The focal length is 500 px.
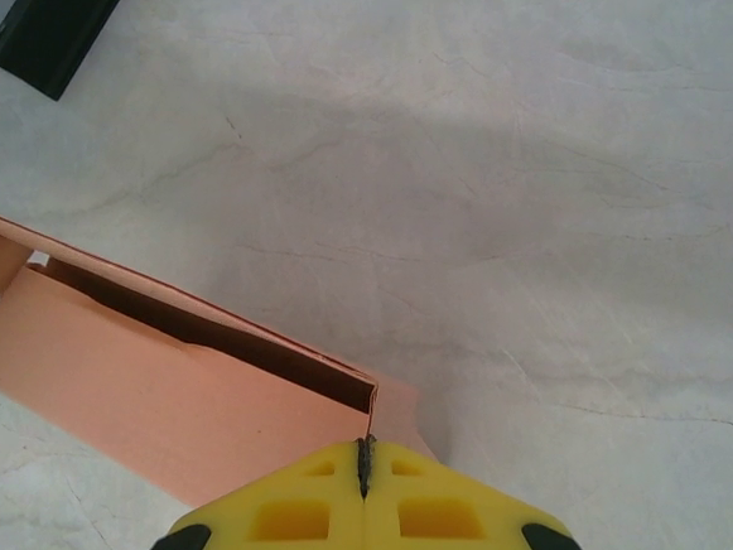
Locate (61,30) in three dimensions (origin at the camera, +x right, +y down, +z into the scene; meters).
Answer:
(-0.192, -0.154, 0.308)

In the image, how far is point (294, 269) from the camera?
10.02 inches

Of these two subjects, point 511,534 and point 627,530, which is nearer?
point 511,534

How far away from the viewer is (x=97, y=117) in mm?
312

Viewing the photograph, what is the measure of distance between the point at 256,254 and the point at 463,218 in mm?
108

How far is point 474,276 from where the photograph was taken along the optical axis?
0.230 meters

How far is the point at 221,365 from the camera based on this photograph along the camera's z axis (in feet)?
0.462

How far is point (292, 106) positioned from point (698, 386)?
235 mm

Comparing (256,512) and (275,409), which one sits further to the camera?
(275,409)

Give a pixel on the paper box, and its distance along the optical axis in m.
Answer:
(149, 384), 0.145 m

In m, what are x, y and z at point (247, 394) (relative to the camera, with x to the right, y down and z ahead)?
(-0.033, 0.033, 0.137)

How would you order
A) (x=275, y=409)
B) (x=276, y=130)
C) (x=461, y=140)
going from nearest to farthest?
(x=275, y=409)
(x=461, y=140)
(x=276, y=130)

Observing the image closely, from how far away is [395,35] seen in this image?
0.267 meters

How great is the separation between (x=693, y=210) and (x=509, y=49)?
0.114m

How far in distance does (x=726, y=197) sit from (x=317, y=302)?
185 millimetres

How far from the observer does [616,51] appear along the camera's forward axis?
234 millimetres

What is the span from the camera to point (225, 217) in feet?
0.892

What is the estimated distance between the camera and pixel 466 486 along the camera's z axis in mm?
71
